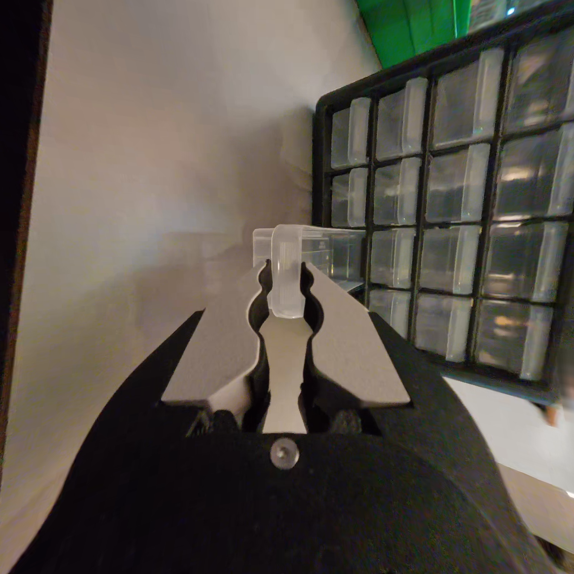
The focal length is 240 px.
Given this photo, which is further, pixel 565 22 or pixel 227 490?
pixel 565 22

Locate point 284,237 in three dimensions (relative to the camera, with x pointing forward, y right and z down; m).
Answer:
(0.138, -0.001, -0.029)

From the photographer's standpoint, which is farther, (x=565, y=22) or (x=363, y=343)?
(x=565, y=22)

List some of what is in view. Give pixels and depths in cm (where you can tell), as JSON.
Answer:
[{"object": "small drawer", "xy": [305, 249]}, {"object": "black cabinet", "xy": [434, 198], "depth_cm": 20.7}]

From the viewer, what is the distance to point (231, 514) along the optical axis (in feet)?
0.136

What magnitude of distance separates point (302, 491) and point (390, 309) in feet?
0.718

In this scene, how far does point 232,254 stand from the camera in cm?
19.2

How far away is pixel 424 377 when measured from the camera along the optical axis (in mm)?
70

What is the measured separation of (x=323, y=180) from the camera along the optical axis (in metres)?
0.254

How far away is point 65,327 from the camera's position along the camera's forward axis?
0.116m

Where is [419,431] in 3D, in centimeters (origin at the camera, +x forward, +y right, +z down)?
(5.7, 3.1, 3.4)

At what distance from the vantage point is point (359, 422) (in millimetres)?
58

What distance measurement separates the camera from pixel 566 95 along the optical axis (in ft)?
0.498

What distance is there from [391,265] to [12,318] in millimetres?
258

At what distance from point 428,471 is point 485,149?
0.744ft

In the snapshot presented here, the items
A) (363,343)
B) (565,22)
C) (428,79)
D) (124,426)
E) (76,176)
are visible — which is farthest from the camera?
(428,79)

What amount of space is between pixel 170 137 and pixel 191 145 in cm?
1.4

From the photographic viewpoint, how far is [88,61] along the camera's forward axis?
11.3 centimetres
